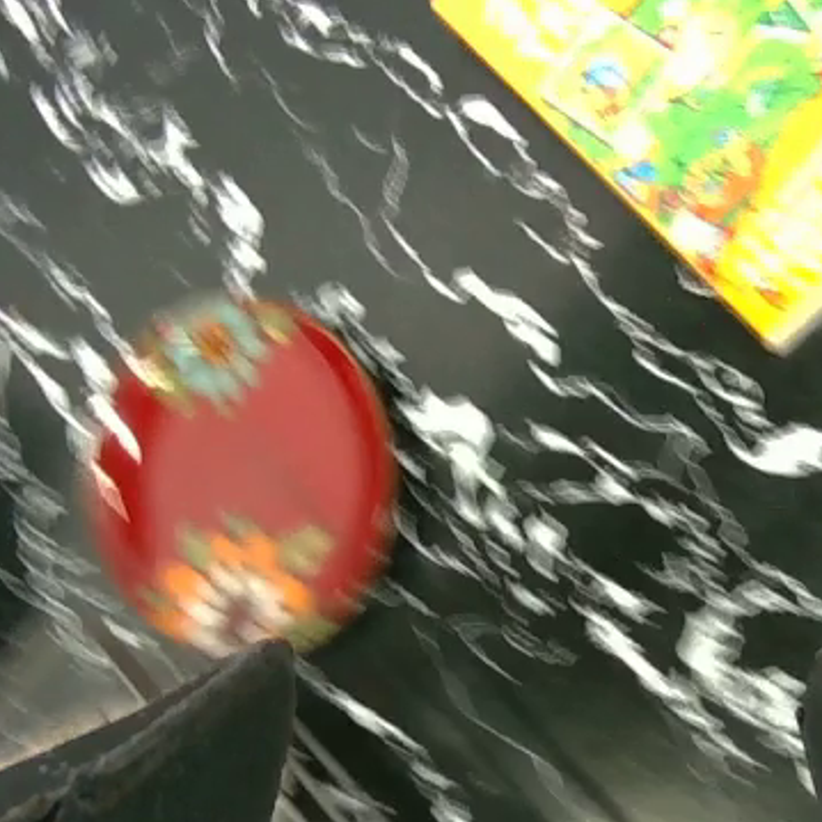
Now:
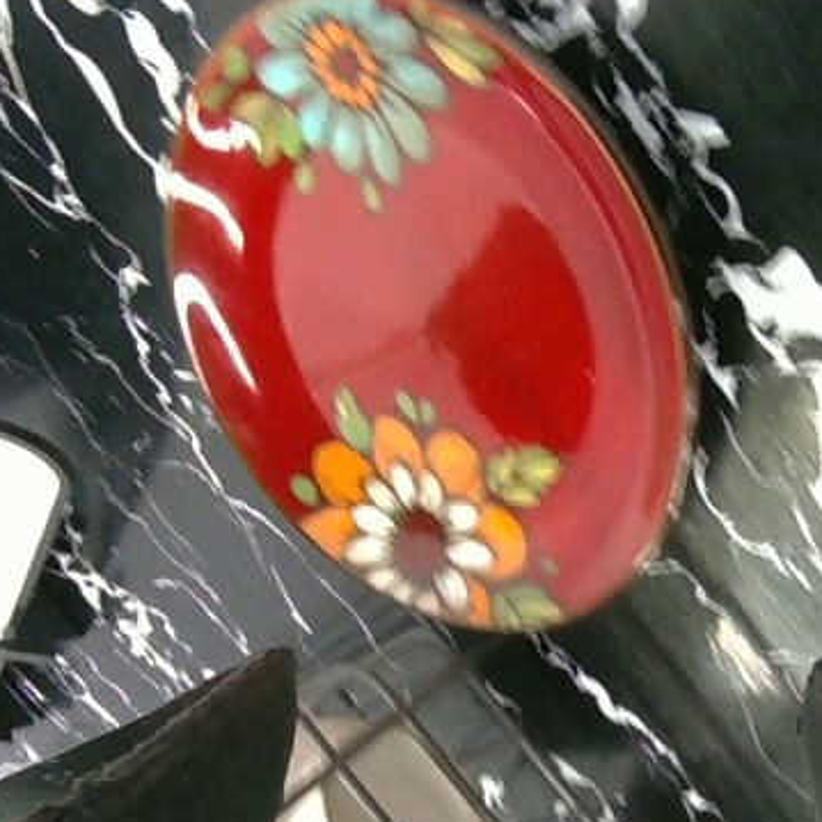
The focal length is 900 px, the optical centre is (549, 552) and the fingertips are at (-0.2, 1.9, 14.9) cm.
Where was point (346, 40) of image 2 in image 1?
[218, 331]
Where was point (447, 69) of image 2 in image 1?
[270, 338]
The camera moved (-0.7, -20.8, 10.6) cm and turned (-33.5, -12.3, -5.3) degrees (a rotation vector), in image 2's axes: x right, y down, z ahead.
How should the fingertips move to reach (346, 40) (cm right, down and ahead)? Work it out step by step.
In image 1: (218, 331)
Lens distortion: small
Corrected for the turn = (218, 331) rotated by (33.5, 12.3, 5.3) degrees = (397, -415)
Parallax in y = -415 - 40 = -455 px
Pixels from centre = -415 - 552 = -967 px
Depth = (focal length * move down - pixels from centre * move ahead) / parallax = (900 * (-20.8) - (-967) * 10.6) / (-455) = (-18720 - (-10250.2)) / (-455) = -8469.8 / (-455) = 18.6 cm
Right of the camera: about -4.2 cm
Down from the camera: about -10.8 cm
Offset = (right, down, depth) - fingertips = (-4.2, -10.8, 18.6) - (-0.2, 1.9, 14.9) = (-4.0, -12.7, 3.7) cm
Between the fingers? no
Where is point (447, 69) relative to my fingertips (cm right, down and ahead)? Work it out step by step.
In image 1: (270, 338)
Lens distortion: small
Corrected for the turn = (270, 338) rotated by (33.5, 12.3, 5.3) degrees = (465, -405)
Parallax in y = -405 - 69 = -474 px
Pixels from centre = -405 - 552 = -957 px
Depth = (focal length * move down - pixels from centre * move ahead) / parallax = (900 * (-20.8) - (-957) * 10.6) / (-474) = (-18720 - (-10144.2)) / (-474) = -8575.8 / (-474) = 18.1 cm
Right of the camera = (x - centre x) * depth / focal length = (447 - 549) * 18.1 / 900 = -2.1 cm
Down from the camera = (y - centre y) * depth / focal length = (69 - 552) * 18.1 / 900 = -9.7 cm
Offset = (right, down, depth) - fingertips = (-2.1, -9.7, 18.1) - (-0.2, 1.9, 14.9) = (-1.9, -11.6, 3.2) cm
Between the fingers? no
